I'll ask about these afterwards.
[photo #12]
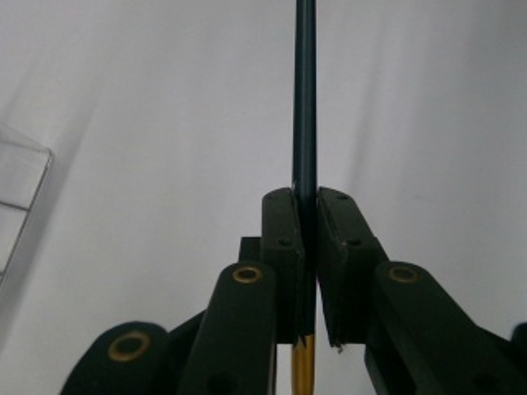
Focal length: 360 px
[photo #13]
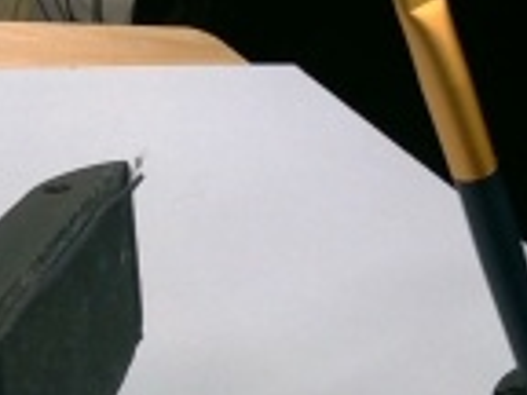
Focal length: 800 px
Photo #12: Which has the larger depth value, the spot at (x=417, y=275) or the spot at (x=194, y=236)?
the spot at (x=194, y=236)

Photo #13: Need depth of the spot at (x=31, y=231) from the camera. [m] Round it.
approx. 0.08 metres

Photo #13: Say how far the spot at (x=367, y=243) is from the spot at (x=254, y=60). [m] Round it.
approx. 1.24 metres

